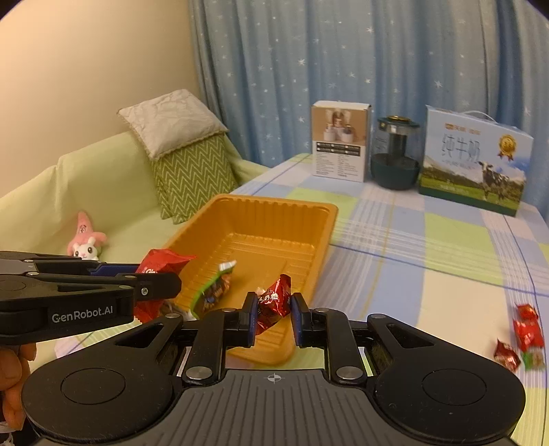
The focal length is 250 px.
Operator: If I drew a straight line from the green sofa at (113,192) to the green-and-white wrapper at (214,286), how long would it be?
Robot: approximately 1.077 m
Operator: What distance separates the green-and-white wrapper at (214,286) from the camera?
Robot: approximately 0.308 m
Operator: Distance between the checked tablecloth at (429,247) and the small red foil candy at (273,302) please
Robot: approximately 0.351 m
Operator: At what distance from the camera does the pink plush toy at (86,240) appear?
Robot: approximately 0.955 m
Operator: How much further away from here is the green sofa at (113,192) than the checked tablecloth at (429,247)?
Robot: approximately 0.701 m
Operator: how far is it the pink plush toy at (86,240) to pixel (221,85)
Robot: approximately 1.092 m
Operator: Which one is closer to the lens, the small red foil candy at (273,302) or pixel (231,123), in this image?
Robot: the small red foil candy at (273,302)
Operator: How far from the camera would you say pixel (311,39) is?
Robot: approximately 0.792 m
